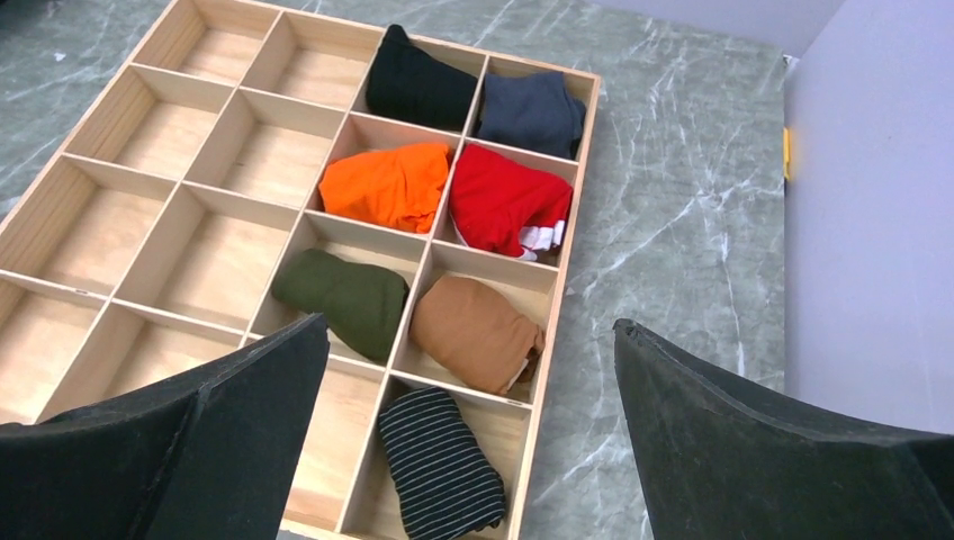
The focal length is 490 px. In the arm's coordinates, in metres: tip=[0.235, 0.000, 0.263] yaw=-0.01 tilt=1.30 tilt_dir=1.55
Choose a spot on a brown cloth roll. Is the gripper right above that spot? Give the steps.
Brown cloth roll: pixel (475, 334)
Going straight down, the gripper lands at: (465, 421)
Error right in the image ~ 0.005 m
Error up in the image ~ 0.063 m
Image right, in the arm's axes = (cos(yaw), sin(yaw)) = (cos(-0.01), sin(-0.01)) = (1.000, -0.010)
Image up, in the arm's axes = (-sin(yaw), cos(yaw)) = (0.010, 1.000)
Move = error right * image right + error up * image up = 0.005 * (1.000, -0.010) + 0.063 * (0.010, 1.000) = (0.006, 0.063) m
Target = tip + move = (0.235, 0.000) + (0.006, 0.063) = (0.241, 0.063) m
Length of the move = sqrt(0.006**2 + 0.063**2) = 0.063 m
Lined up (within 0.02 m)? 0.063 >= 0.02, so no
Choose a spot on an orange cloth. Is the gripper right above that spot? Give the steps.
Orange cloth: pixel (383, 186)
Going straight down, the gripper lands at: (465, 421)
Error right in the image ~ -0.074 m
Error up in the image ~ 0.191 m
Image right, in the arm's axes = (cos(yaw), sin(yaw)) = (cos(-0.01), sin(-0.01)) = (1.000, -0.010)
Image up, in the arm's axes = (-sin(yaw), cos(yaw)) = (0.010, 1.000)
Move = error right * image right + error up * image up = -0.074 * (1.000, -0.010) + 0.191 * (0.010, 1.000) = (-0.072, 0.192) m
Target = tip + move = (0.235, 0.000) + (-0.072, 0.192) = (0.163, 0.192) m
Length of the move = sqrt((-0.072)**2 + 0.192**2) = 0.205 m
Lined up (within 0.02 m)? 0.205 >= 0.02, so no
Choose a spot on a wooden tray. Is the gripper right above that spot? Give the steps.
Wooden tray: pixel (167, 213)
Going straight down, the gripper lands at: (465, 421)
Error right in the image ~ -0.249 m
Error up in the image ~ 0.162 m
Image right, in the arm's axes = (cos(yaw), sin(yaw)) = (cos(-0.01), sin(-0.01)) = (1.000, -0.010)
Image up, in the arm's axes = (-sin(yaw), cos(yaw)) = (0.010, 1.000)
Move = error right * image right + error up * image up = -0.249 * (1.000, -0.010) + 0.162 * (0.010, 1.000) = (-0.247, 0.164) m
Target = tip + move = (0.235, 0.000) + (-0.247, 0.164) = (-0.012, 0.164) m
Length of the move = sqrt((-0.247)**2 + 0.164**2) = 0.296 m
Lined up (within 0.02 m)? 0.296 >= 0.02, so no
